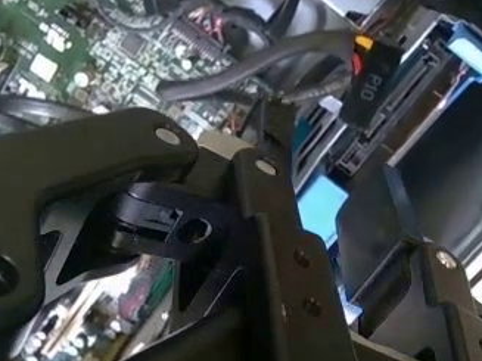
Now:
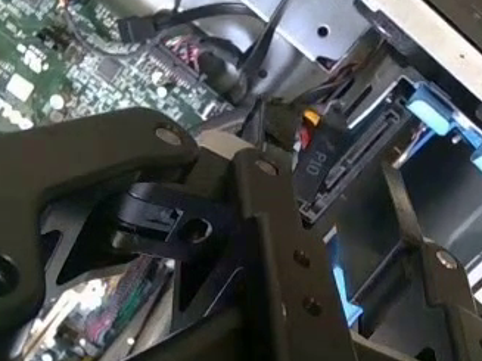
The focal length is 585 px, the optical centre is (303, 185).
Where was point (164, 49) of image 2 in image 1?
[187, 21]
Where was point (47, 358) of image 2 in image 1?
[79, 343]
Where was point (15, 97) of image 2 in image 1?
[39, 78]
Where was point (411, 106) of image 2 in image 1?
[452, 46]
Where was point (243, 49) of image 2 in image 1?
[267, 16]
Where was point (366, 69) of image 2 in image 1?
[397, 22]
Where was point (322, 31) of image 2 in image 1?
out of view
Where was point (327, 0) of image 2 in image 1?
out of view
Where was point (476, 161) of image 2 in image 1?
out of view
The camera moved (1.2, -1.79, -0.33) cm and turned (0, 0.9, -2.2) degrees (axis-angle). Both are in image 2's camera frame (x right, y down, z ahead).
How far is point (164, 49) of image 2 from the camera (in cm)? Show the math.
Same point in image 1: (187, 21)
Lens distortion: small
Corrected for the turn = (187, 21) rotated by (0, -0.9, 2.2) degrees = (184, 16)
Shift in y = 16 - 49 = -33 px
Pixels from centre = 16 - 185 = -169 px
Depth = (focal length · move down - pixels from centre · move ahead) / shift = (585 · (-1.79) - (-169) · (-0.33)) / (-33) = (-1047.15 - 55.77) / (-33) = -1102.92 / (-33) = 33.4 cm
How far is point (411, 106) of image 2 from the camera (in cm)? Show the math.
Same point in image 1: (452, 46)
Lens distortion: small
Corrected for the turn = (452, 46) rotated by (0, -0.9, 2.2) degrees = (447, 52)
Shift in y = 52 - 106 = -54 px
Pixels from centre = 52 - 185 = -133 px
Depth = (focal length · move down - pixels from centre · move ahead) / shift = (585 · (-1.79) - (-133) · (-0.33)) / (-54) = (-1047.15 - 43.89) / (-54) = -1091.04 / (-54) = 20.2 cm
